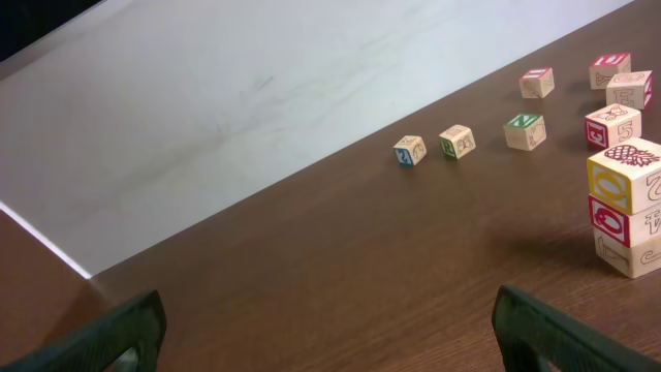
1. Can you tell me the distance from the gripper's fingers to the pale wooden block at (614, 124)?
0.356 metres, roughly.
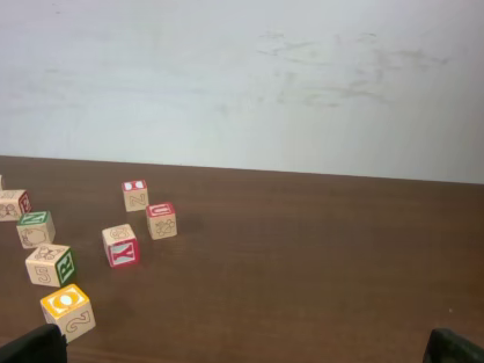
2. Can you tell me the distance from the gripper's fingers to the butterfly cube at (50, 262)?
0.315 metres, roughly.
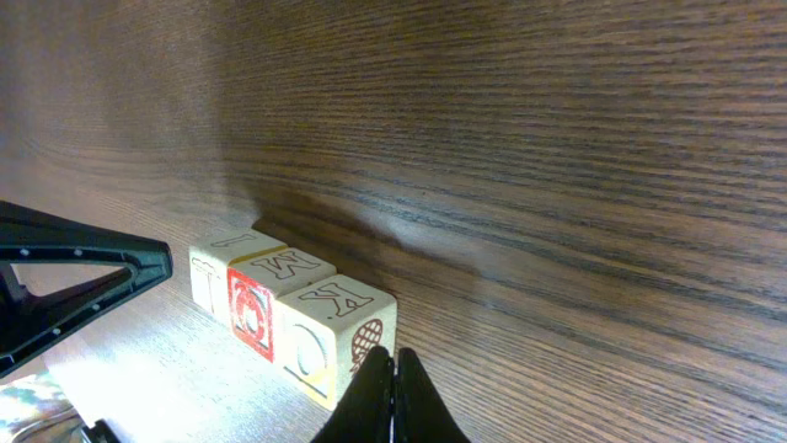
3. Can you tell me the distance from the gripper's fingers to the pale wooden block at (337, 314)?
0.036 metres, roughly.
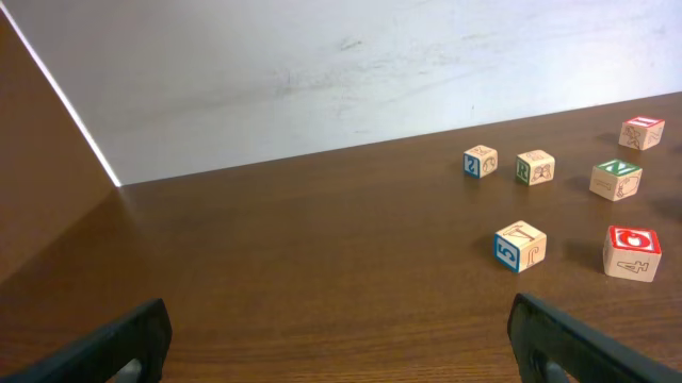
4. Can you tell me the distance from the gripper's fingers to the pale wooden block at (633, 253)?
0.284 metres, roughly.
